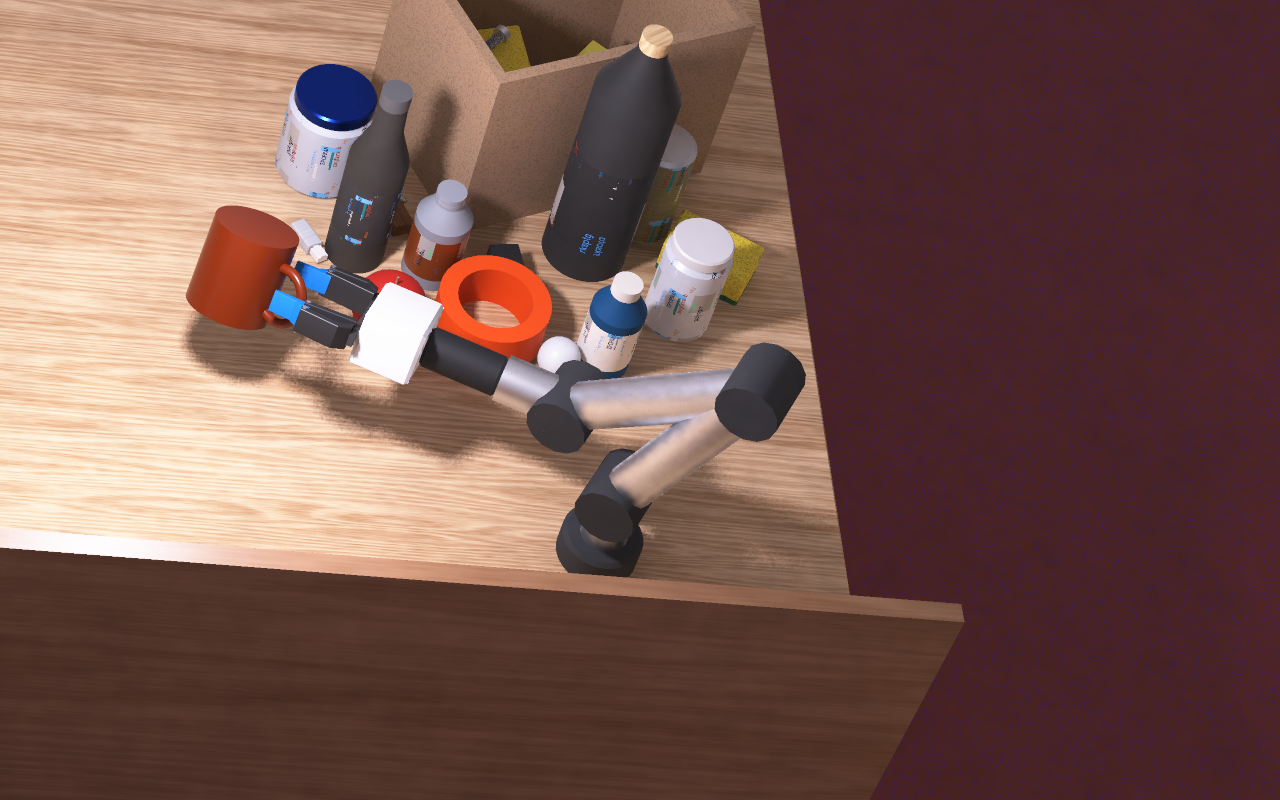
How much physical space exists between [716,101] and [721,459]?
1.309 feet

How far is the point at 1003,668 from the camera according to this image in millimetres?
4146

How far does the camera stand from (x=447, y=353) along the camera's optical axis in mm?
3212

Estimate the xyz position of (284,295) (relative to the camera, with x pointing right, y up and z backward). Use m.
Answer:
(-0.328, 0.096, -3.183)

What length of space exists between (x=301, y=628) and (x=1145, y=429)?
1.775 meters

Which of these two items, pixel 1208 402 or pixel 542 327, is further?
pixel 1208 402

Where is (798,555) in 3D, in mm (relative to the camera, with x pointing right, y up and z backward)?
(154, -151, -3349)

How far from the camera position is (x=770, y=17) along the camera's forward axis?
4.786 m

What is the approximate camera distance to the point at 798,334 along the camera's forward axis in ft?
11.604

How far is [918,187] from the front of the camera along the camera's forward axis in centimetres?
464.2

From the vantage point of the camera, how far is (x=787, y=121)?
4.661 metres

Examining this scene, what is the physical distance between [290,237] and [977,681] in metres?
1.259

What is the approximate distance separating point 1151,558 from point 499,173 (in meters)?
1.233

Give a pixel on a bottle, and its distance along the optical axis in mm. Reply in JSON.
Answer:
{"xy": [438, 234], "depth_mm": 3389}

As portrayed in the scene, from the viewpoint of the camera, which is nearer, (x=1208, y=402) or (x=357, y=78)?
(x=357, y=78)

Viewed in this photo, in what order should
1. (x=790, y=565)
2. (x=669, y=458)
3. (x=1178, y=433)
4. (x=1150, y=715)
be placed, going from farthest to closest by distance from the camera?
(x=1178, y=433), (x=1150, y=715), (x=790, y=565), (x=669, y=458)

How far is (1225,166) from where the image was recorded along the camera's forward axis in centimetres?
482.1

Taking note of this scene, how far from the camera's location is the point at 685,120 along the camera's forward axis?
3.559m
